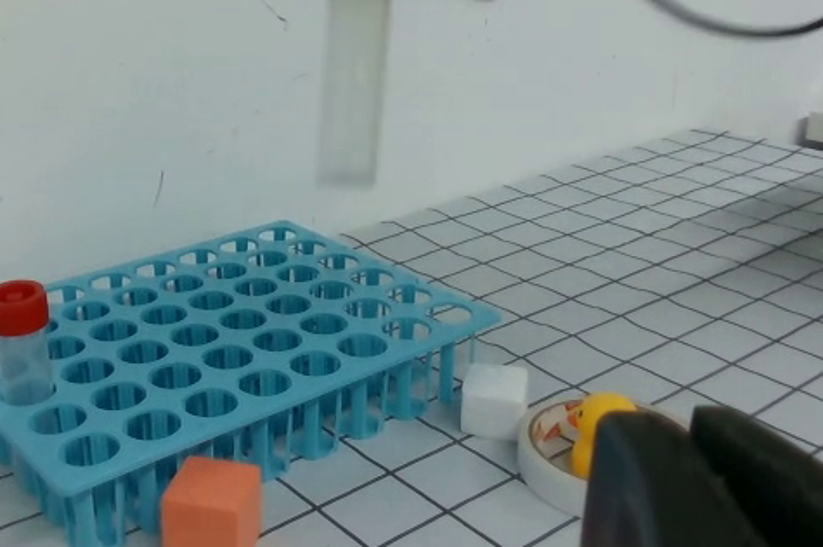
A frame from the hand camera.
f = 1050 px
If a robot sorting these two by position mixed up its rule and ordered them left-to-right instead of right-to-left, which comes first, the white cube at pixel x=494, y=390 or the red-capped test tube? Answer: the red-capped test tube
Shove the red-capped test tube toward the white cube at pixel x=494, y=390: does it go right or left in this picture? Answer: right
